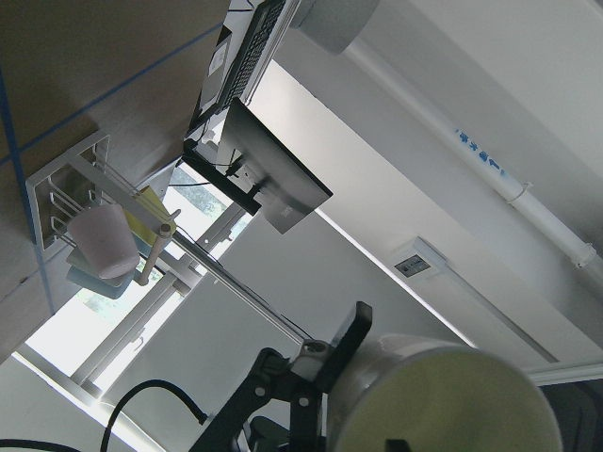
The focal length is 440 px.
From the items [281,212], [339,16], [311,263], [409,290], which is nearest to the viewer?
[281,212]

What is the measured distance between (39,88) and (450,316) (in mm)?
2916

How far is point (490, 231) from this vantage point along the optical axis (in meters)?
2.482

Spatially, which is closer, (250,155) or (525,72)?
(250,155)

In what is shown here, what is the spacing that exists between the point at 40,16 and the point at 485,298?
279.9cm

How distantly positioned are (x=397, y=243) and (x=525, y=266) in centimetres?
74.3

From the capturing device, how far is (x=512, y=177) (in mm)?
2483

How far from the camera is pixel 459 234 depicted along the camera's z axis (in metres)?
2.471

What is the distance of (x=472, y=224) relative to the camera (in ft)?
8.028

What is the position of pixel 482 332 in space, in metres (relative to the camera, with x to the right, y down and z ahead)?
(1.199, 0.692, 2.903)

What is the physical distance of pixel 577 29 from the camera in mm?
2127

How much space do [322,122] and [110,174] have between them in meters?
1.776

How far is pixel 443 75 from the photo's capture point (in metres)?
2.608

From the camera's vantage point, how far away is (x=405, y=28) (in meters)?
2.544

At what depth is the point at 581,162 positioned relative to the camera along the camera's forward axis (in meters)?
2.563

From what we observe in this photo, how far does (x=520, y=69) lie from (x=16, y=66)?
2564 mm

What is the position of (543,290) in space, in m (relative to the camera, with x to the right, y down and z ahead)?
(1.372, 0.353, 2.489)

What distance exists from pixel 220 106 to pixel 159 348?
1.464m

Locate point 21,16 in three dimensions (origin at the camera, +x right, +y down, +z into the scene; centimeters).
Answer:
(-23.7, -17.9, 36.7)

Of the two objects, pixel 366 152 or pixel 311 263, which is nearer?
pixel 366 152

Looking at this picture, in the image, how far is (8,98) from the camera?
0.424 m

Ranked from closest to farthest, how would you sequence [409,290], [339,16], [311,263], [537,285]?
[339,16] < [537,285] < [311,263] < [409,290]

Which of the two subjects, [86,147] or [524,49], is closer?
[86,147]
